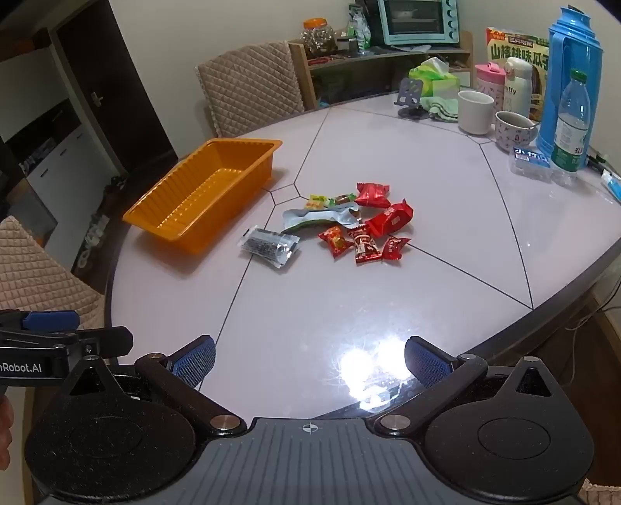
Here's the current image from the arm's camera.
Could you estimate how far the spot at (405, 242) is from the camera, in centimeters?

35.4 cm

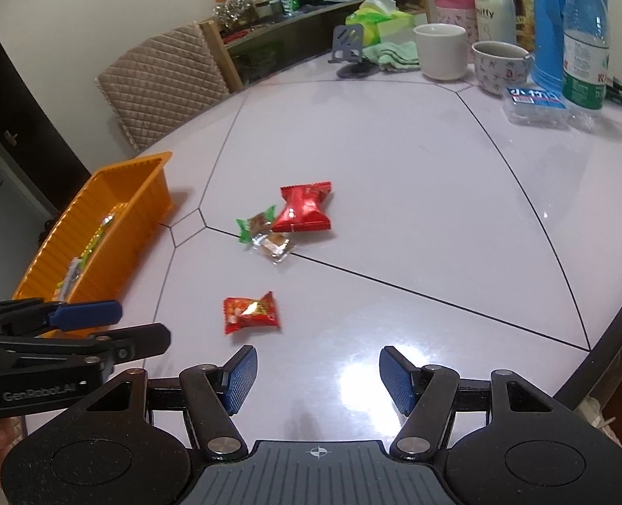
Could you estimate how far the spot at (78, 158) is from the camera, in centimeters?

116.9 cm

